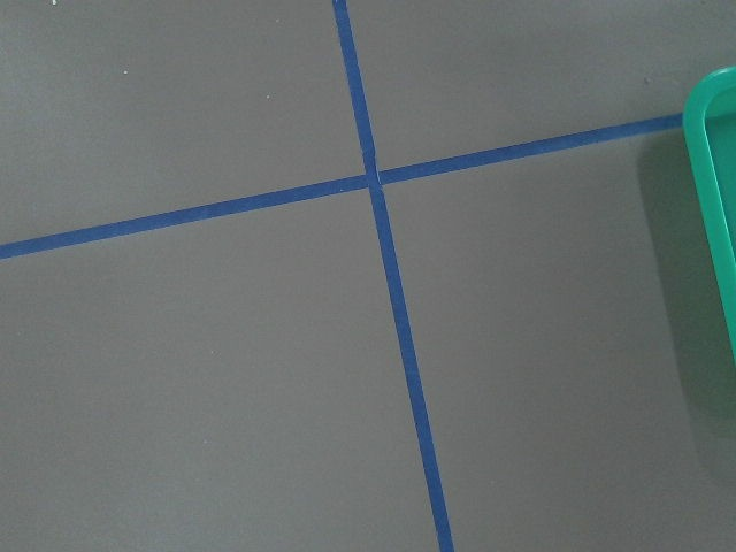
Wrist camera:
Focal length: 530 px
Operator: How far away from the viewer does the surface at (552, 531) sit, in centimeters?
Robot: 38.3cm.
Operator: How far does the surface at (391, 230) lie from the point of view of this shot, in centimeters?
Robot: 38.9cm.
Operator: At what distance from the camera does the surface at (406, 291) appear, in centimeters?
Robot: 38.7cm.
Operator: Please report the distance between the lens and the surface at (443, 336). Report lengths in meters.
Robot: 0.386m.
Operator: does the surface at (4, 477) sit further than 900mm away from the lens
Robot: No.
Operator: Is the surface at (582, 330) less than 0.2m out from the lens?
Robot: No.
